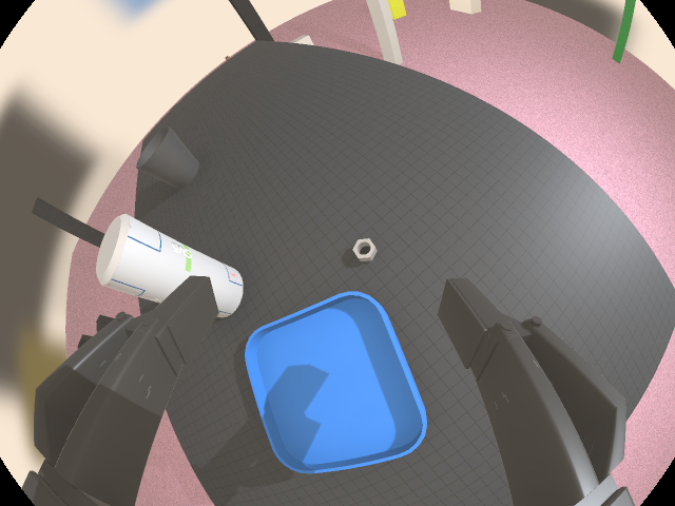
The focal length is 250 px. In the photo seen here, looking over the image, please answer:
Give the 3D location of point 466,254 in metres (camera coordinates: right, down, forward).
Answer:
(0.099, 0.001, 0.171)

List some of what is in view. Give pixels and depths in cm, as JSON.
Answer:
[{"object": "tray", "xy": [334, 387], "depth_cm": 16.6}, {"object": "can", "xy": [160, 265], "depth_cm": 13.8}, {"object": "cup", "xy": [168, 159], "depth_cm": 28.4}, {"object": "nut", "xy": [361, 246], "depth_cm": 19.9}]

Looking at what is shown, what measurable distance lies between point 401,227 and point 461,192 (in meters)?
0.06

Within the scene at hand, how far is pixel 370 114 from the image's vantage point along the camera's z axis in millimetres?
257

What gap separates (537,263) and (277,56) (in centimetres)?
63.5

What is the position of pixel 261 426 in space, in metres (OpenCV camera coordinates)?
(-0.068, 0.154, 0.173)

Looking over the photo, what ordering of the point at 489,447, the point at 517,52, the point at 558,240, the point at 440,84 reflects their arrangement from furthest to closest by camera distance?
the point at 517,52 > the point at 440,84 > the point at 558,240 > the point at 489,447

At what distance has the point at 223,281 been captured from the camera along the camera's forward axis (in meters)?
0.20

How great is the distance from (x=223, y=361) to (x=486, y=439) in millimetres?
240

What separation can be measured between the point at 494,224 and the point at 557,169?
0.345ft

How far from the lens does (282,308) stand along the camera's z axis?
0.21 m

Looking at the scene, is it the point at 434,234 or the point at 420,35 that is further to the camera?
the point at 420,35

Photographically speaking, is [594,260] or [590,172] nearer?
[594,260]

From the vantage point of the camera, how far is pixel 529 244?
0.506 feet

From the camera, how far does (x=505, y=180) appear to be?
17.8cm

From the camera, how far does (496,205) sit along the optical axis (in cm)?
17.5

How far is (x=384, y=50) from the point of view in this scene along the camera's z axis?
1.24m

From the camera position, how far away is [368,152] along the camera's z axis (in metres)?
0.24
